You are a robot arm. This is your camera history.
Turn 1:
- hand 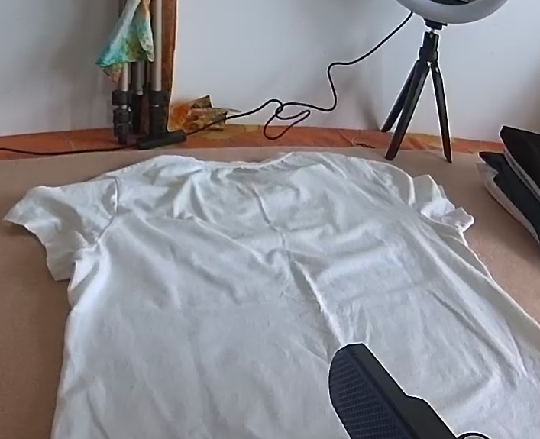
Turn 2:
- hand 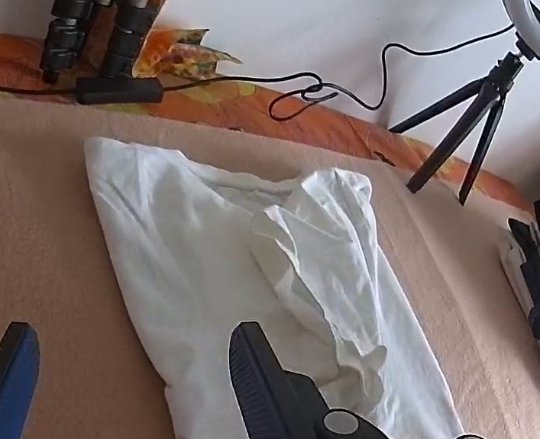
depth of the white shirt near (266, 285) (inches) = 11
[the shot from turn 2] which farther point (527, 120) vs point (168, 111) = point (527, 120)
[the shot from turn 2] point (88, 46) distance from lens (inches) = 12
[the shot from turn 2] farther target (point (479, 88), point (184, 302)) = point (479, 88)
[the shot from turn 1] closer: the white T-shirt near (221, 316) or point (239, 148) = white T-shirt near (221, 316)
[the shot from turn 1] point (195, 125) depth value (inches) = 25
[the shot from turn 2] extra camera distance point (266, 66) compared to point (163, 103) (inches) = 4
